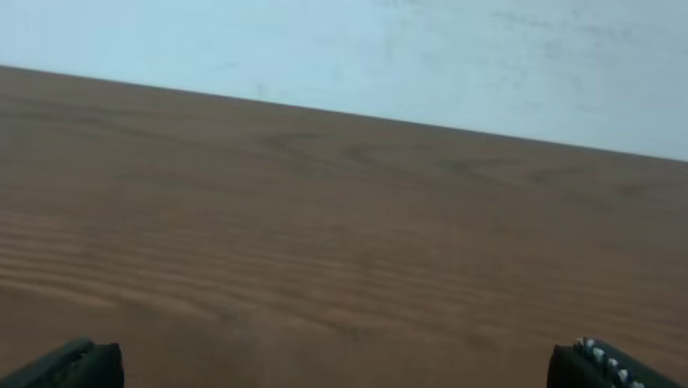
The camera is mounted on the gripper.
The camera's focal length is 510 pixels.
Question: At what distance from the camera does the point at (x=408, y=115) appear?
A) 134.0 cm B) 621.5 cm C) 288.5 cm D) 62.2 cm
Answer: D

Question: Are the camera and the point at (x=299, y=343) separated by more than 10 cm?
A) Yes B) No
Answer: A

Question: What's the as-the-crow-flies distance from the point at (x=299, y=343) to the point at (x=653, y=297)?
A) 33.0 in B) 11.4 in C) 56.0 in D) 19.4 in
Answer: B

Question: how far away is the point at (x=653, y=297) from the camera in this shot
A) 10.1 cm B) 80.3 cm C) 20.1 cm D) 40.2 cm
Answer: D

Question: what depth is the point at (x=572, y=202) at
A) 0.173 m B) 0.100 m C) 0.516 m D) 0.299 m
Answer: C

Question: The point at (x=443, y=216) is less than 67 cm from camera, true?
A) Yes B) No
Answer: A

